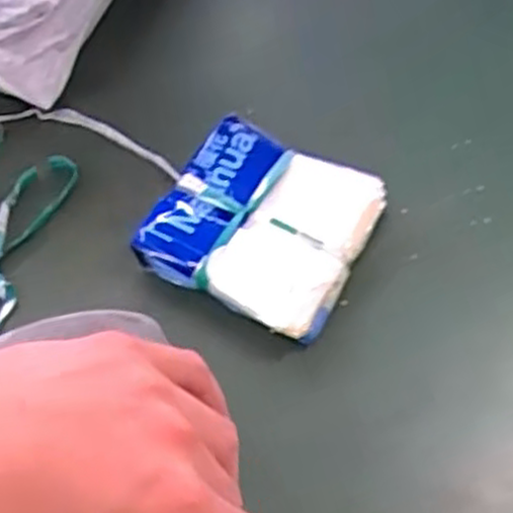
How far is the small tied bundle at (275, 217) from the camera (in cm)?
91.3
